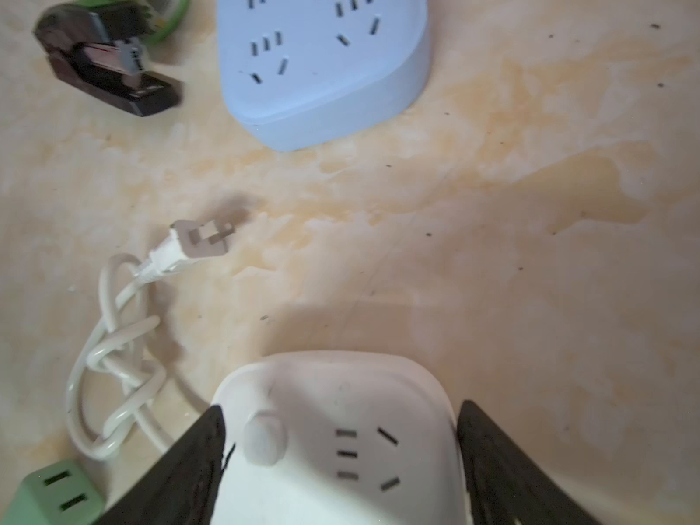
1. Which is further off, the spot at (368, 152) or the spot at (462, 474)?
the spot at (368, 152)
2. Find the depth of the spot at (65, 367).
approximately 18.8 centimeters
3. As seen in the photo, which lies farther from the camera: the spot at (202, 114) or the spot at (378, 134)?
the spot at (202, 114)
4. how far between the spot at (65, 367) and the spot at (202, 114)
approximately 18.1 centimeters
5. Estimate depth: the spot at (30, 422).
approximately 19.2 centimeters
